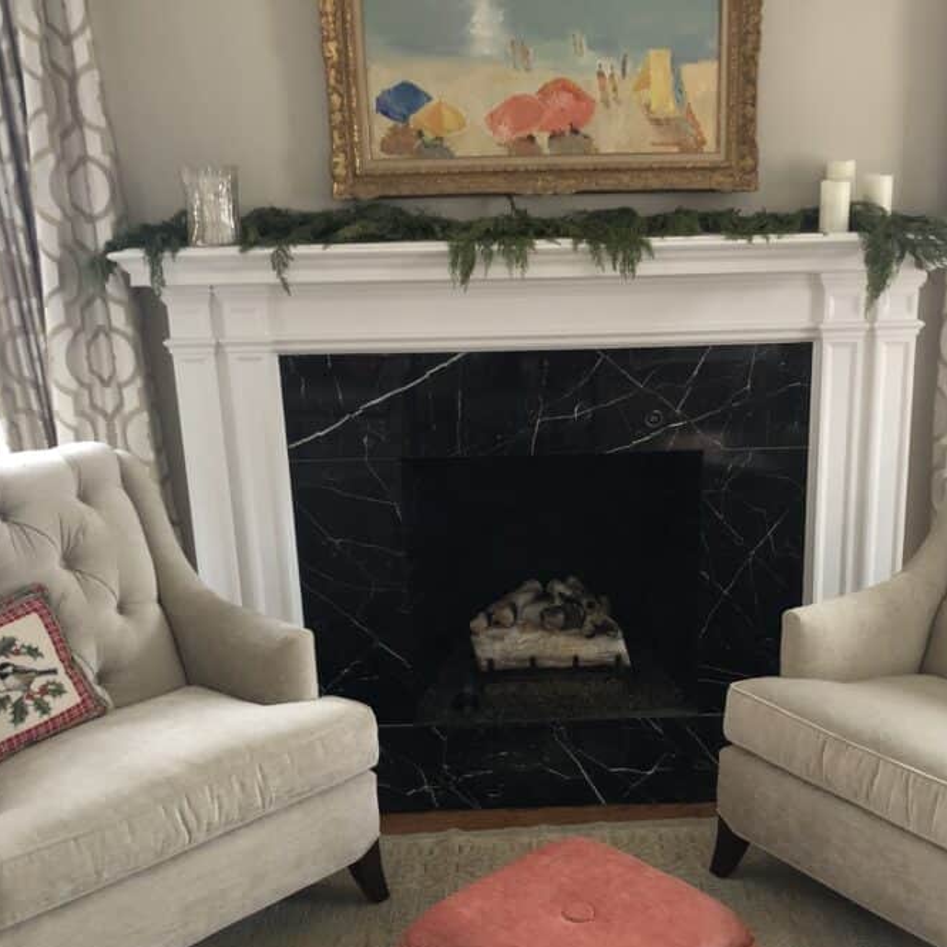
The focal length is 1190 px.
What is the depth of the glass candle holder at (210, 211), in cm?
283.2
